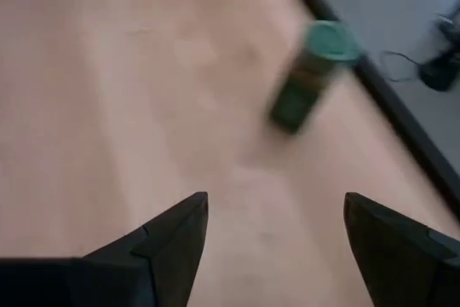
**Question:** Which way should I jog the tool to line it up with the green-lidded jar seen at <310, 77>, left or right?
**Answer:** Right.

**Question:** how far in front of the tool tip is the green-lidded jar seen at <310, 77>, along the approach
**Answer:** 5.4 in.

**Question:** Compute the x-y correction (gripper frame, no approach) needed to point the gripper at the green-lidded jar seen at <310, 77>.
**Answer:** Right: 1.5 in, up: 1.4 in.

